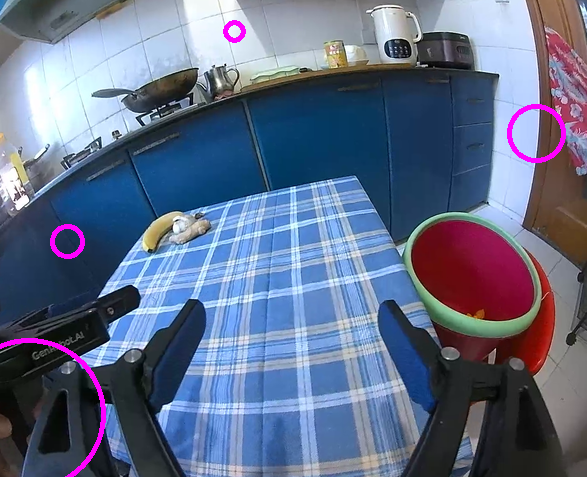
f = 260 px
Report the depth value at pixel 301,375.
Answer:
9.0 in
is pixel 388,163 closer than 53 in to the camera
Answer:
Yes
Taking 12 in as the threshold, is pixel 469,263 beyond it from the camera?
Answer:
Yes
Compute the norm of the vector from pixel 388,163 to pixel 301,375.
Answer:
34.2 in
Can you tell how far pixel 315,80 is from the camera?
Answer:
26.6 in
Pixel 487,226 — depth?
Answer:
14.4 in
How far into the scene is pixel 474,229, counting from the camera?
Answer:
15.2 in
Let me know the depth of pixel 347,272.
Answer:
13.1 in
